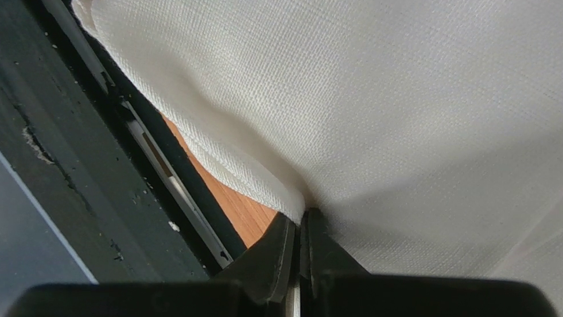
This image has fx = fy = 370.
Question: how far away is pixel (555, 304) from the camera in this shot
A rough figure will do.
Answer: Looks like 12 centimeters.

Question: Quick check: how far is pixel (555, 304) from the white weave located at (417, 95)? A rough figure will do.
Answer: I'd say 8 centimeters.

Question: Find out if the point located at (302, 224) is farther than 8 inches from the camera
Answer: nope

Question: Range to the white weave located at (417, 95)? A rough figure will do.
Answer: 11 centimeters, roughly.

